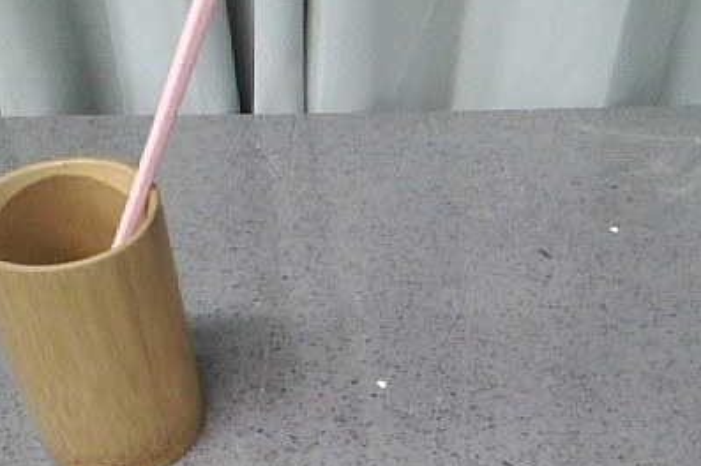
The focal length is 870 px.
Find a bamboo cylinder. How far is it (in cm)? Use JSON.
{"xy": [89, 315], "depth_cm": 33.9}
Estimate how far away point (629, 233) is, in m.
0.56
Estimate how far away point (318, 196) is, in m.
0.59
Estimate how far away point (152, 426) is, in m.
0.39
